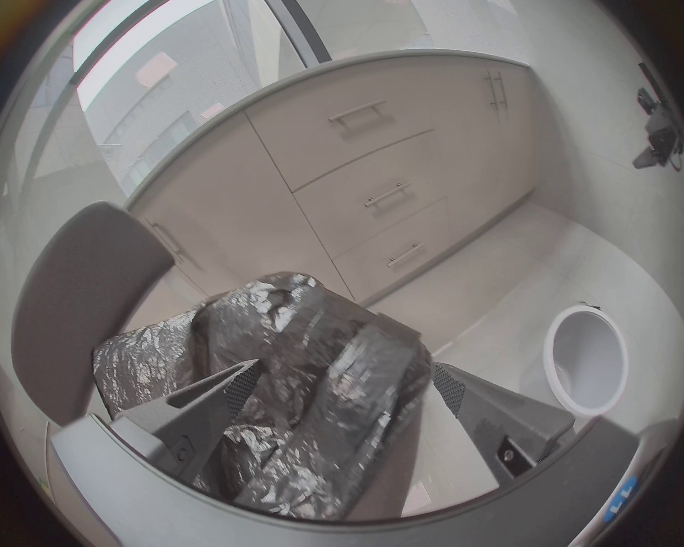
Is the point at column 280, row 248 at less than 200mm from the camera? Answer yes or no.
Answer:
No
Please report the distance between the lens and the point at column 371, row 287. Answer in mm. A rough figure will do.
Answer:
That's 661mm.
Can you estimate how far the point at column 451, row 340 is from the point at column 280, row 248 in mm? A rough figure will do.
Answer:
It comes to 613mm.
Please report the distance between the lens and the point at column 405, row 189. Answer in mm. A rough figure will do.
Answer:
Roughly 494mm from the viewpoint.
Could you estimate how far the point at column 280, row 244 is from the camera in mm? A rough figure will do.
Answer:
Roughly 469mm.
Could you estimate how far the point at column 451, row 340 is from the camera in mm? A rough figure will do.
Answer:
Depth: 543mm.
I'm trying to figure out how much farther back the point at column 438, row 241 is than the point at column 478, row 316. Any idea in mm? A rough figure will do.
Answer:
About 94mm further away.
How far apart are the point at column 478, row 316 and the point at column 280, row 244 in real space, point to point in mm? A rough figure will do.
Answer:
Looks like 692mm.
